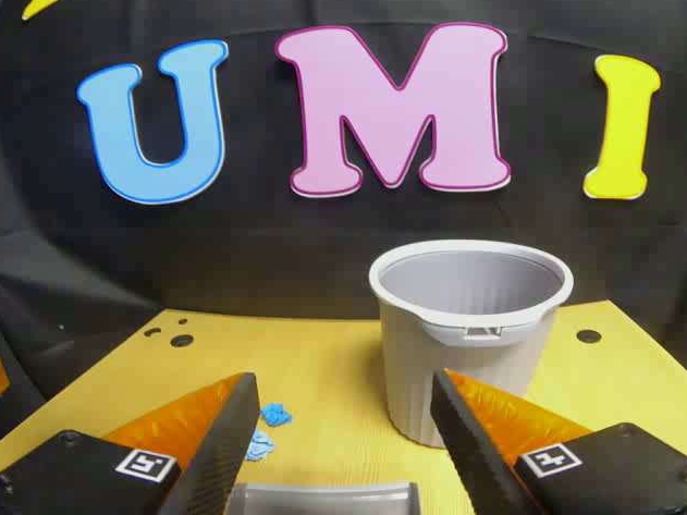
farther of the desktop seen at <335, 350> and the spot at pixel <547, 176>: desktop seen at <335, 350>
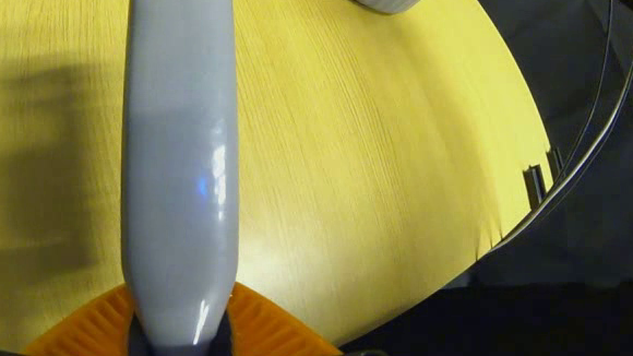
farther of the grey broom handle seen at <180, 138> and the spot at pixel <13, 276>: spot at pixel <13, 276>
